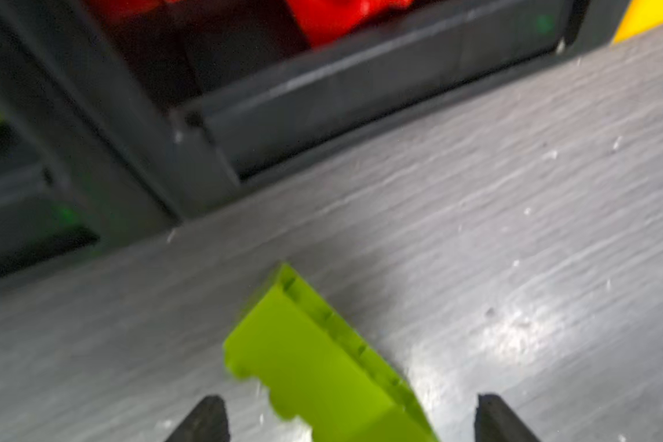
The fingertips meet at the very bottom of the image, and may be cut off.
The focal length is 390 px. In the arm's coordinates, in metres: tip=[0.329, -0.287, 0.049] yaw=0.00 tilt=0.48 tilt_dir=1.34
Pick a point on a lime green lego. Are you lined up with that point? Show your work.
Lime green lego: at (330, 384)
Going straight down, the gripper lands at: (339, 410)
Gap right in the picture ≈ -0.002 m
Gap up in the picture ≈ 0.007 m
Picture right, in the arm's axes = (cos(yaw), sin(yaw)) = (cos(0.00), sin(0.00)) = (1.000, 0.000)
Picture up, in the arm's axes = (-sin(yaw), cos(yaw)) = (0.000, 1.000)
Move = gap right × picture right + gap up × picture up = -0.002 × (1.000, 0.000) + 0.007 × (0.000, 1.000) = (-0.002, 0.007) m
Target = tip + move = (0.329, -0.287) + (-0.002, 0.007) = (0.327, -0.280) m
Length of the move = √((-0.002)² + 0.007²) = 0.007 m
Lined up (within 0.02 m)? 0.007 < 0.02, so yes
